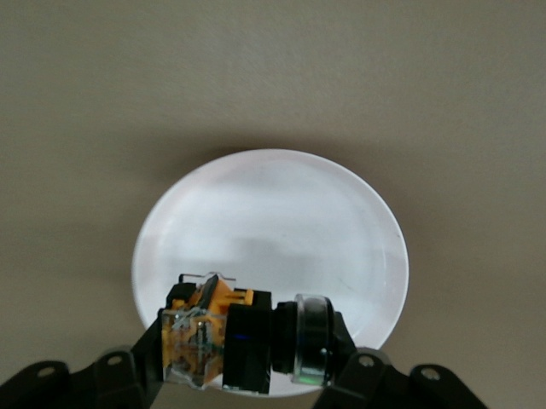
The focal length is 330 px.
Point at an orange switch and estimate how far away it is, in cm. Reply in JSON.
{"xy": [199, 332], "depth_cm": 12.0}
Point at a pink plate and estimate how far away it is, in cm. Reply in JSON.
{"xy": [281, 230], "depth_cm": 22.9}
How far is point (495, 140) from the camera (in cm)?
21.6
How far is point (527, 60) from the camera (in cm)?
20.3
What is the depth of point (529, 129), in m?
0.21
